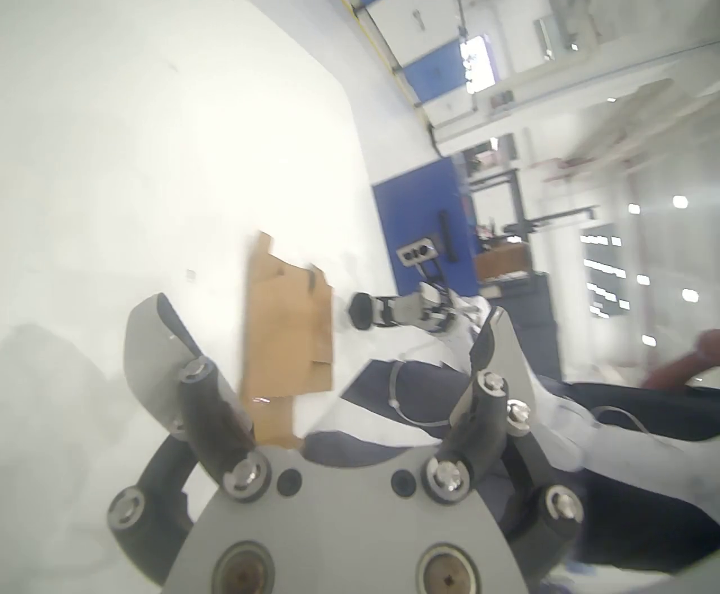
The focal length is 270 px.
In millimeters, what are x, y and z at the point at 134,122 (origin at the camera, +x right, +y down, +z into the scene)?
(-178, -144, 209)

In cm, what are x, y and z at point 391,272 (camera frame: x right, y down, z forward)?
(10.6, -6.2, 69.2)

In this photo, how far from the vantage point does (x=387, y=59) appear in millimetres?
3824

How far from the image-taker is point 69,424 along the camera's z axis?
0.148 m

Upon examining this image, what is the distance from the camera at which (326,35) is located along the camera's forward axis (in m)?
2.270

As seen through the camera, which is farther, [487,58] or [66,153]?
[487,58]

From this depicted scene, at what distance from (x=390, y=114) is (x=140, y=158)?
4.252 meters

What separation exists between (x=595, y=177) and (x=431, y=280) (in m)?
8.036

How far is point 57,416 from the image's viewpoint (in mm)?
144

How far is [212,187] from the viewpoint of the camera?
0.878ft

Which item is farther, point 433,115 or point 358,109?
point 433,115

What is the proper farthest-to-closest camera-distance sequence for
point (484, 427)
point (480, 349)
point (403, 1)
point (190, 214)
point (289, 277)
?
1. point (403, 1)
2. point (289, 277)
3. point (190, 214)
4. point (480, 349)
5. point (484, 427)

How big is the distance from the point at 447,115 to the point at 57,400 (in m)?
7.131

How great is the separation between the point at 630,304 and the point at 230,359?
24.470ft

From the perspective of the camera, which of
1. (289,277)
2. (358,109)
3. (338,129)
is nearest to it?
(289,277)

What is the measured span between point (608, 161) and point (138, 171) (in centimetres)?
867.5

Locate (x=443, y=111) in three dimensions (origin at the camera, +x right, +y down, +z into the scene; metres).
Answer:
(1.942, -3.847, 5.439)

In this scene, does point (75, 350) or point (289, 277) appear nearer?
point (75, 350)

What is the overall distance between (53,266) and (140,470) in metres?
0.145

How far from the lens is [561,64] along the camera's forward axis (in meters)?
4.659

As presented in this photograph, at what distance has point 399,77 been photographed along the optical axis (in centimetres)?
428.8

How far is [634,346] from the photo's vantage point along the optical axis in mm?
4808

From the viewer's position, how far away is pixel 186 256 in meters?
0.232
